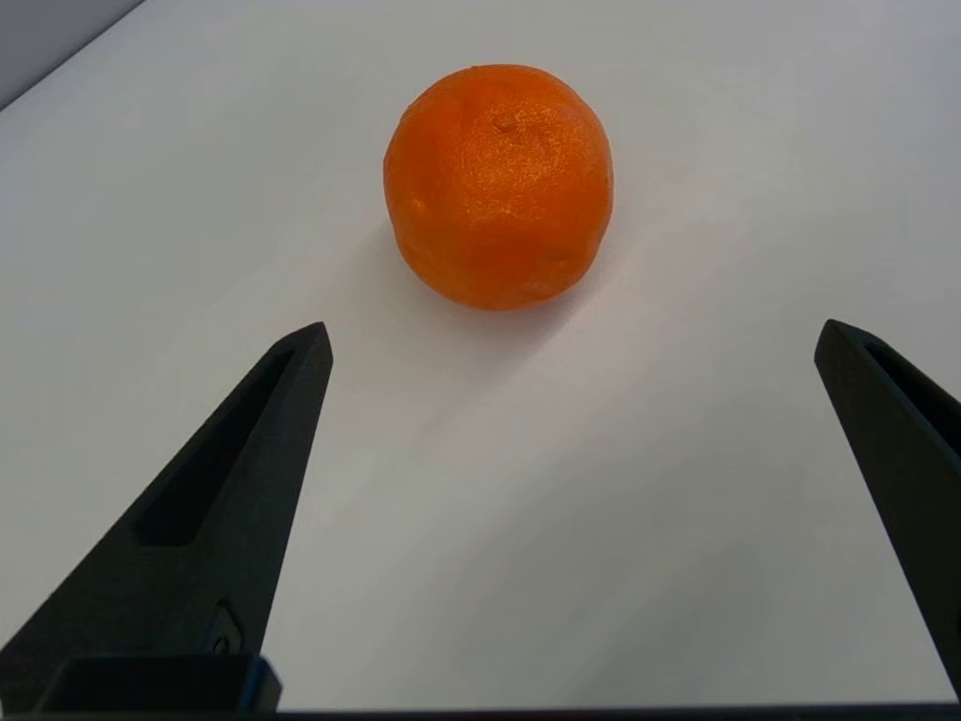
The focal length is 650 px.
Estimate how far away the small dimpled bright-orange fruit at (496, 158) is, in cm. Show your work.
True size ≈ 7.3 cm
Endpoints: (491, 65), (506, 309)
Size in pixels = √((506 - 491)² + (309 - 65)²) = 244 px
Depth = focal length · true size / size in pixels = 650 · 7.3 / 244 = 19.4 cm
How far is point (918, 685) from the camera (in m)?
0.229
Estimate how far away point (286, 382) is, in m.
0.100
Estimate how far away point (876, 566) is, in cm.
23.7
